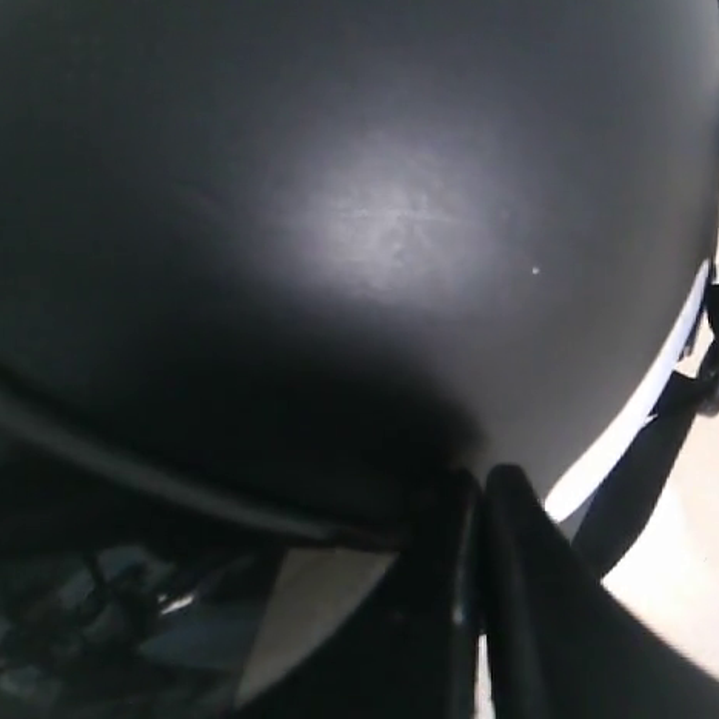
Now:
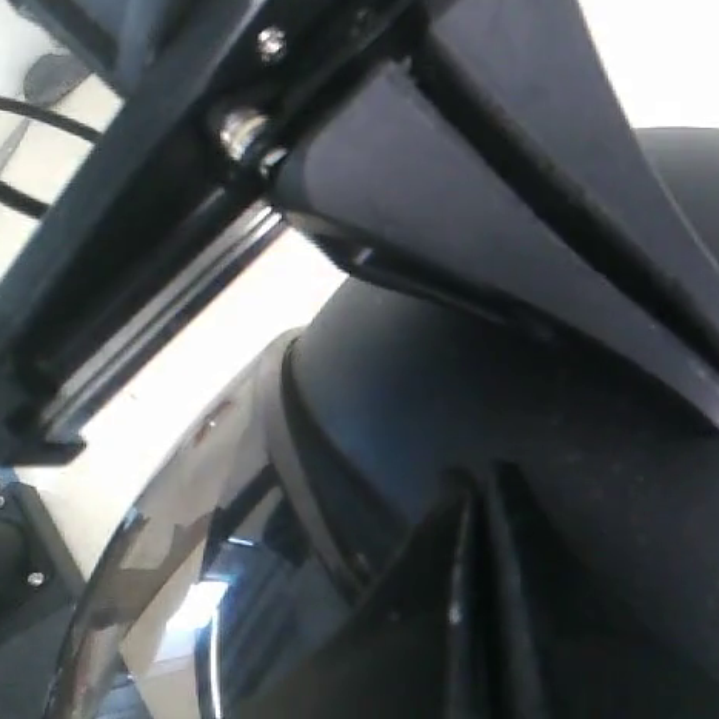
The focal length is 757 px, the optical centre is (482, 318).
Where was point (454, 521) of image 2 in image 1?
on the gripper
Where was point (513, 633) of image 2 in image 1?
on the gripper
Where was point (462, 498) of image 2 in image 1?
on the gripper
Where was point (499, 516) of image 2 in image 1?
on the gripper
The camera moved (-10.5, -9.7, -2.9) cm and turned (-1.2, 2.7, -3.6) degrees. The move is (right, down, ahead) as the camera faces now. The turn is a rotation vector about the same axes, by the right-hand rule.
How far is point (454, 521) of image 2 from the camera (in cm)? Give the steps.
Match in image 1: it moves with the camera, so can't triangulate
Estimated depth ~ 9.6 cm
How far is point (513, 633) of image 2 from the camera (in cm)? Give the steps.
Match in image 1: it moves with the camera, so can't triangulate
Estimated depth ~ 7.4 cm
